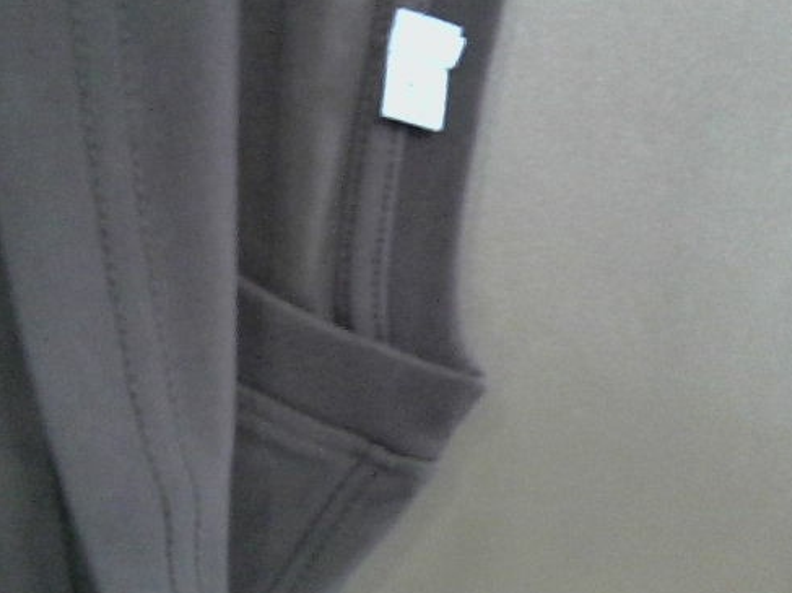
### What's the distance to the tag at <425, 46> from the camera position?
5.3 in

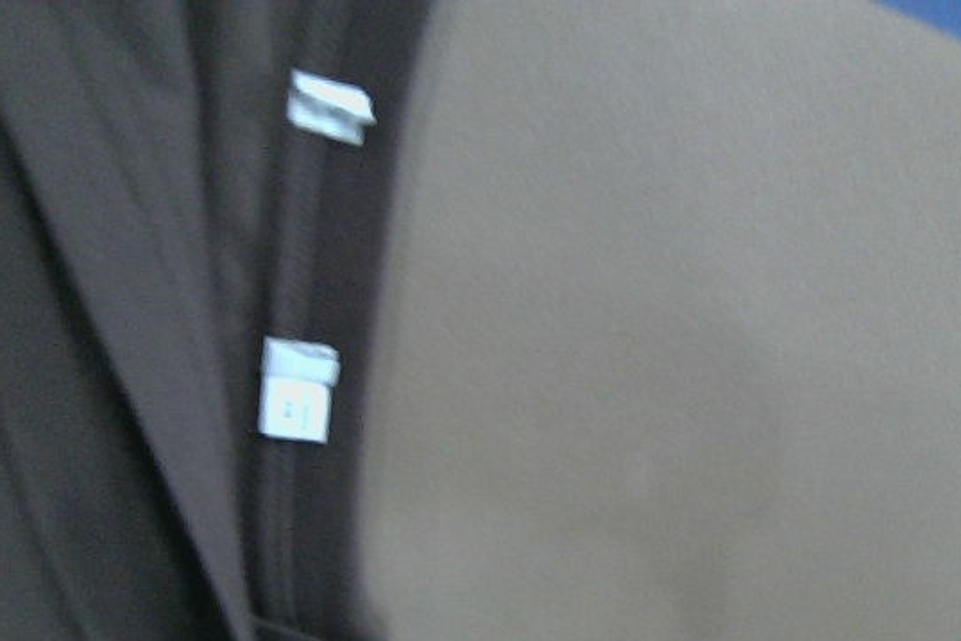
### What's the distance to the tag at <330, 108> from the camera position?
6.2 in

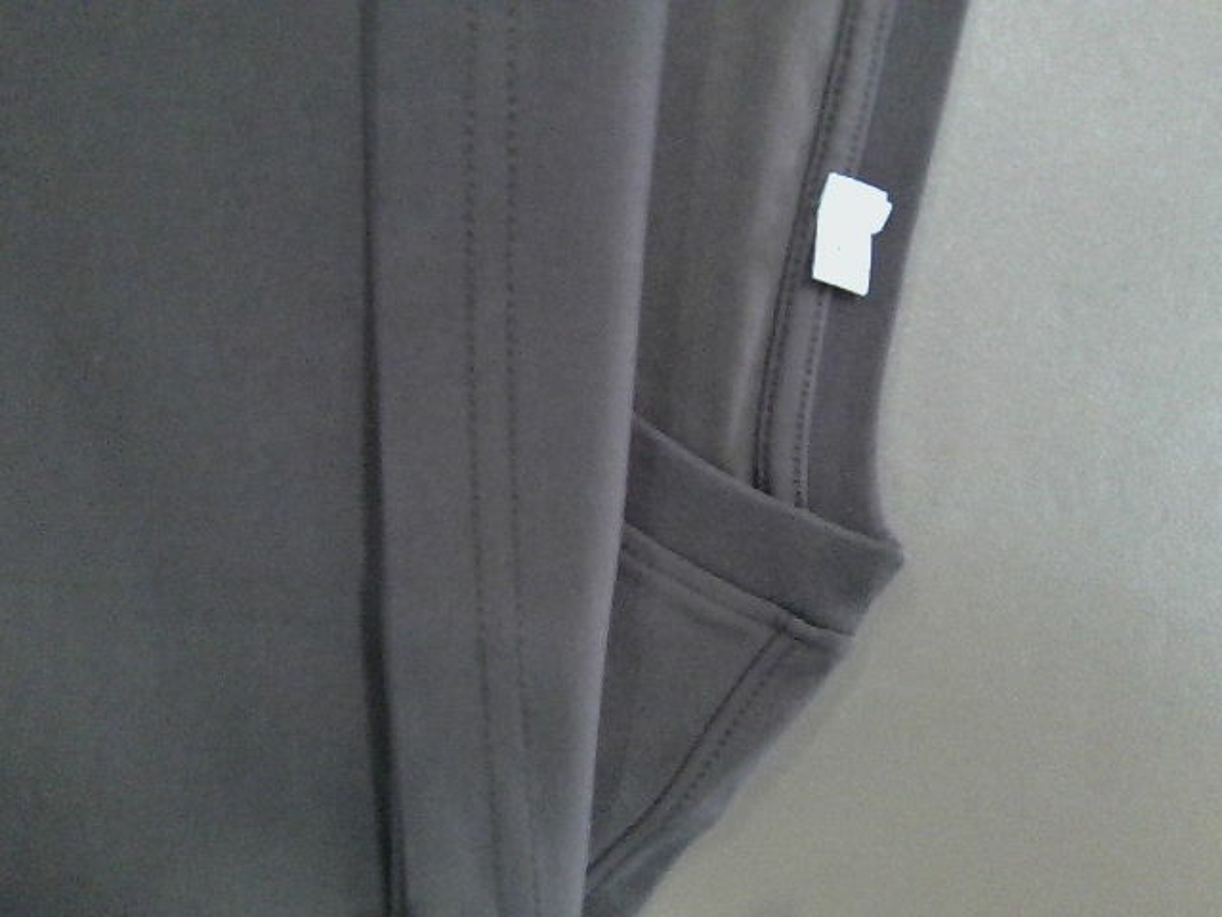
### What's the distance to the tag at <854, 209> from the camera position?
6.1 in

